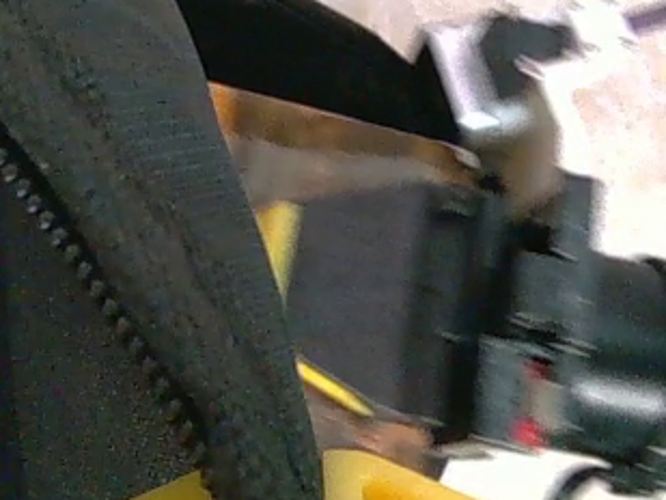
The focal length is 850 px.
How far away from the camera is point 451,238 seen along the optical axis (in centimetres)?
21.5

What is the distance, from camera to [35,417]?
262 millimetres

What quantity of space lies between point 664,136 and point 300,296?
51.7 centimetres

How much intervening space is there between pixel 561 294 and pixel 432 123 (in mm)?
92

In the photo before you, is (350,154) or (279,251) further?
(350,154)

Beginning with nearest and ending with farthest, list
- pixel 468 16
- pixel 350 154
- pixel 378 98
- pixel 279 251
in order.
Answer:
pixel 279 251 → pixel 350 154 → pixel 378 98 → pixel 468 16

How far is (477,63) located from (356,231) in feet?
0.243

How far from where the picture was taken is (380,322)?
8.12 inches

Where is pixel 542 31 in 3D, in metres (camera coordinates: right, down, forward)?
(0.060, -0.063, 0.241)

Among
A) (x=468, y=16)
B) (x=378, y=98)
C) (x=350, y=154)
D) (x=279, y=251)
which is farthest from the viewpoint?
(x=468, y=16)

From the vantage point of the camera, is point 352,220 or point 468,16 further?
point 468,16

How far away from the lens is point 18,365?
0.263 meters

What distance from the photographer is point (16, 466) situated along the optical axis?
0.850 feet

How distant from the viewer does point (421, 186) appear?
0.713ft

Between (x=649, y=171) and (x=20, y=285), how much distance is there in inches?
19.56

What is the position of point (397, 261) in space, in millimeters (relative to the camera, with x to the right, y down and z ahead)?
(16, 3, 210)

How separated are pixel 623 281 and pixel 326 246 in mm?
75

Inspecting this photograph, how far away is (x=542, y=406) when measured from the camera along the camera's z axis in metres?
0.197

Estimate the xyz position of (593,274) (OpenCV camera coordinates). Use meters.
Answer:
(0.062, 0.006, 0.207)

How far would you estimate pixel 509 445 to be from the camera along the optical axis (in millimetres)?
200

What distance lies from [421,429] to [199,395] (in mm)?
157

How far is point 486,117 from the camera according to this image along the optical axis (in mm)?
250

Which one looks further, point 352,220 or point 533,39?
point 533,39
